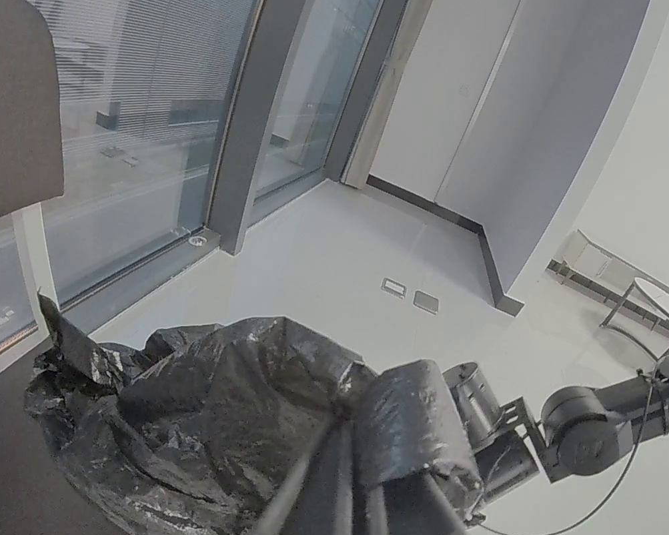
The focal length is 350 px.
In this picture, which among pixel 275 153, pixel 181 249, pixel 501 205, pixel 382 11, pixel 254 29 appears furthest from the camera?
pixel 501 205

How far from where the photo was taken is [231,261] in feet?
4.452

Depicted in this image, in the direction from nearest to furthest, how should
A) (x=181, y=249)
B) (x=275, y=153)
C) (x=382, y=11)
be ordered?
1. (x=181, y=249)
2. (x=275, y=153)
3. (x=382, y=11)

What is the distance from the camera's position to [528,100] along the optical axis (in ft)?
7.346

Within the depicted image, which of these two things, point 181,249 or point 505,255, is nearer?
point 181,249

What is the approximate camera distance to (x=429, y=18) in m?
2.143

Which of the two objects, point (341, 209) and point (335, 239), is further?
point (341, 209)

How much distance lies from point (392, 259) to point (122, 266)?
1310mm

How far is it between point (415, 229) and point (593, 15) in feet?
6.469

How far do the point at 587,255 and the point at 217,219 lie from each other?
269.5 cm

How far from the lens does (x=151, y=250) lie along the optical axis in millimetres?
1118

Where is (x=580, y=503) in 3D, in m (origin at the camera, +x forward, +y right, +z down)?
(0.840, 0.774, 0.782)

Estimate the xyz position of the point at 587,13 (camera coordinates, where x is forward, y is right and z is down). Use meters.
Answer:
(1.657, 1.779, -1.744)

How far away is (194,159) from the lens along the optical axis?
1.120 metres

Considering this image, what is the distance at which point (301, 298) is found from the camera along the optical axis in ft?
4.328

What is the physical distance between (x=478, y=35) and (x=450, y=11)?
0.281 metres

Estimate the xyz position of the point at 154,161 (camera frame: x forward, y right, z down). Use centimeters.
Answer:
(94.0, -54.5, -31.0)

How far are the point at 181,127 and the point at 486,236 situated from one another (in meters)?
2.286

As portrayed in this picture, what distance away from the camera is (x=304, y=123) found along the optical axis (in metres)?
1.870

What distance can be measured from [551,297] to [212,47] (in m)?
2.478

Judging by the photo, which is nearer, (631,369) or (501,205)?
(631,369)

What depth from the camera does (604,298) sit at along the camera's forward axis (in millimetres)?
2468

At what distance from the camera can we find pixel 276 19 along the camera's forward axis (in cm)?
94.3
